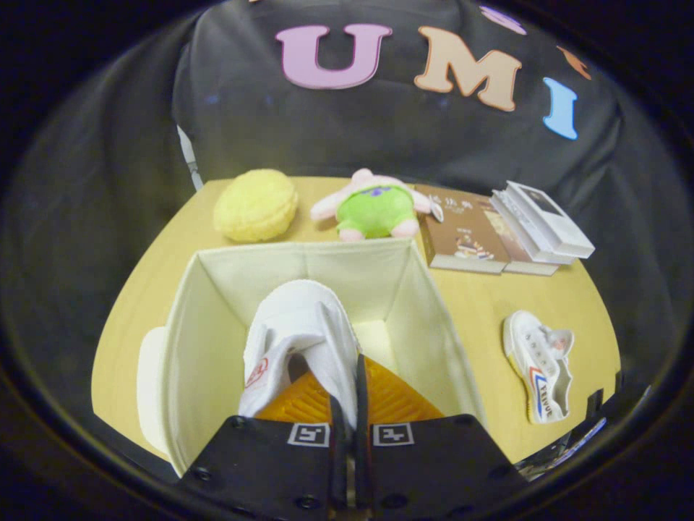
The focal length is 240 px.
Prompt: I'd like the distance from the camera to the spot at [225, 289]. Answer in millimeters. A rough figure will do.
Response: 216 mm

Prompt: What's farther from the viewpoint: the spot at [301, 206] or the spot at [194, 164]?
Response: the spot at [194, 164]

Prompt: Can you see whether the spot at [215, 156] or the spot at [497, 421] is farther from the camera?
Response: the spot at [215, 156]

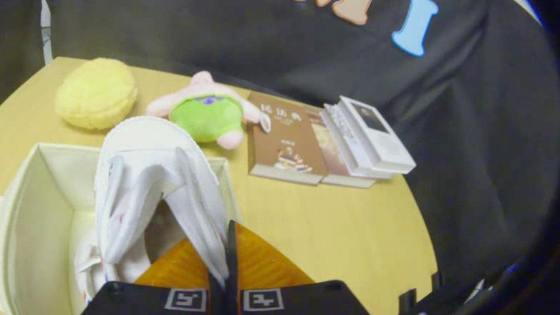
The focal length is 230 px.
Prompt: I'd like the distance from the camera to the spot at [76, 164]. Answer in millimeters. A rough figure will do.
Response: 163 mm

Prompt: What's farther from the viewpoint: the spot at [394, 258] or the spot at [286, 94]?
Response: the spot at [286, 94]

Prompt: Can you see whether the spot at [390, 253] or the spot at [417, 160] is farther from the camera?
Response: the spot at [417, 160]

